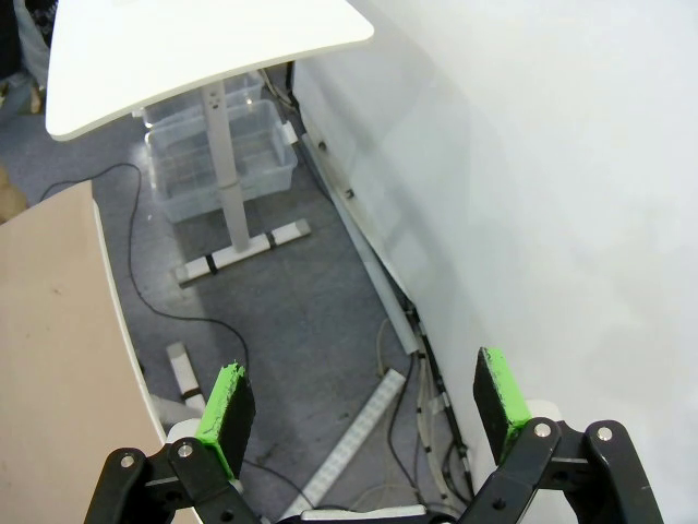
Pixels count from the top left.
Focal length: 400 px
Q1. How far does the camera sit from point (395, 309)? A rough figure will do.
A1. 54 inches

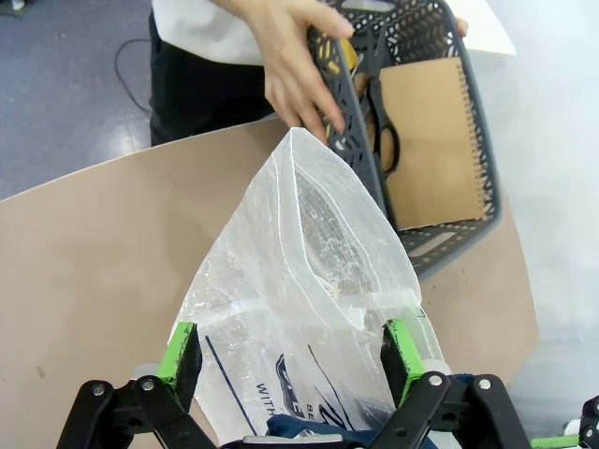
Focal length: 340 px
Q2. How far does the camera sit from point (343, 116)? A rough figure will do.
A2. 11 inches

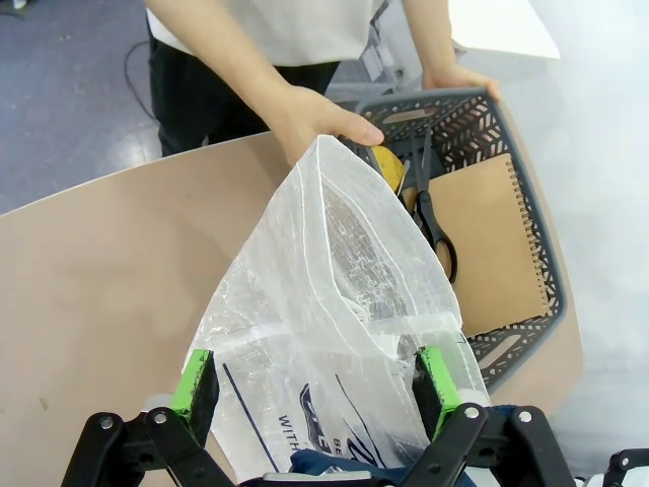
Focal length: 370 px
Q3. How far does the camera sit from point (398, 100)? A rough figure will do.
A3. 13 inches

